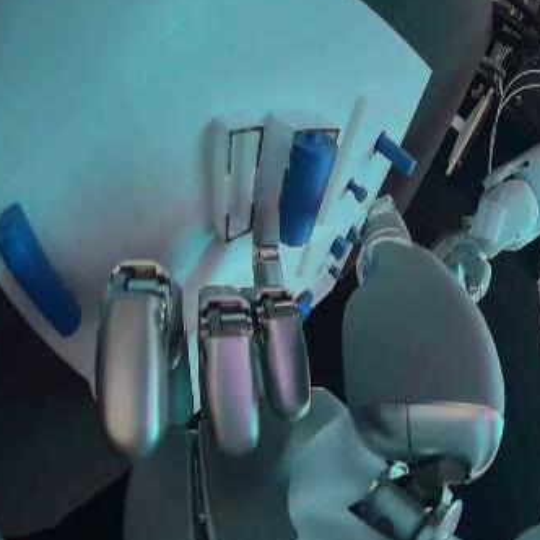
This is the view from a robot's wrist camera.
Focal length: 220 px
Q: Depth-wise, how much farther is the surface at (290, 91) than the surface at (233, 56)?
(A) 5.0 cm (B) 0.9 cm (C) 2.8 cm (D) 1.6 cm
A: C
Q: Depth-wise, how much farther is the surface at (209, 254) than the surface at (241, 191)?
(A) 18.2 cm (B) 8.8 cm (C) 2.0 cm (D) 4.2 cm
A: C
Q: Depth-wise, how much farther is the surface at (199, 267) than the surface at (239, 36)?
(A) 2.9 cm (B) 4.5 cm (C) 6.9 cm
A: C
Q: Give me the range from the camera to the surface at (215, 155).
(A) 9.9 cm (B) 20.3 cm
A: A
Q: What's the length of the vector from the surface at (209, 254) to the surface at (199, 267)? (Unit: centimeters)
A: 0.9 cm
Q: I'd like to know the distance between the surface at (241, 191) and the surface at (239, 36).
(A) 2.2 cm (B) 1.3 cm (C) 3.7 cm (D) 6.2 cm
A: D
